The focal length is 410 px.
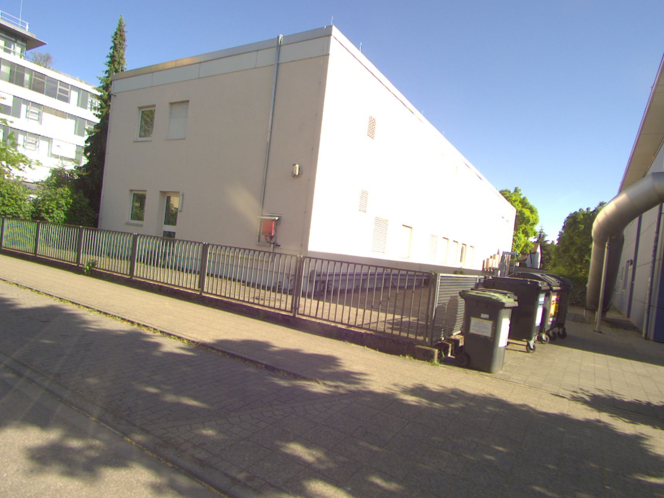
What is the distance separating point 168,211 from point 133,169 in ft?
8.55

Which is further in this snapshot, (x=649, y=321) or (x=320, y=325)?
(x=649, y=321)

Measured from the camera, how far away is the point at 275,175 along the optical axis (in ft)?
46.7

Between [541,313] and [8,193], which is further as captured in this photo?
[8,193]

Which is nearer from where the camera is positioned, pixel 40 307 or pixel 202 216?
pixel 40 307

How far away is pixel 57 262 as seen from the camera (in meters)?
12.1

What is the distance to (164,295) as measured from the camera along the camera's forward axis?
9010mm

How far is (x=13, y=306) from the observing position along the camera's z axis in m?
6.80

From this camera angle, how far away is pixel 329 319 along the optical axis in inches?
327

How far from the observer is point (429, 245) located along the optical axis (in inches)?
900

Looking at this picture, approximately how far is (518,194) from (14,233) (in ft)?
197

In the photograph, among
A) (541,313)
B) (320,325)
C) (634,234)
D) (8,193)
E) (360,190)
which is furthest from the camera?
(634,234)

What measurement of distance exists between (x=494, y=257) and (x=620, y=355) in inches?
1167

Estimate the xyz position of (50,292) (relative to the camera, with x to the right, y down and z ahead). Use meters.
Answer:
(-5.48, 0.82, 8.10)

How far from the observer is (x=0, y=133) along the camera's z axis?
41718 mm

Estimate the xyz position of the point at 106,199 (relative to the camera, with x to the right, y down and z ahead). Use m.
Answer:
(-10.76, -2.26, 19.83)

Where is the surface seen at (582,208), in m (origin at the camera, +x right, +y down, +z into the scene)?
(22.72, -3.58, 36.81)

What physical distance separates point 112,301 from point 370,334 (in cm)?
486

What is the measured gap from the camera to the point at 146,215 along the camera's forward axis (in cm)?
1805

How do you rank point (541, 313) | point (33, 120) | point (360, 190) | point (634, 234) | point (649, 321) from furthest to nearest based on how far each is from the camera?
point (33, 120)
point (634, 234)
point (360, 190)
point (649, 321)
point (541, 313)

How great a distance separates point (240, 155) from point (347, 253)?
17.2ft

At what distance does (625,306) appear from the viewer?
1952 cm

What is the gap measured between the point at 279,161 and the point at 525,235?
54.9 metres
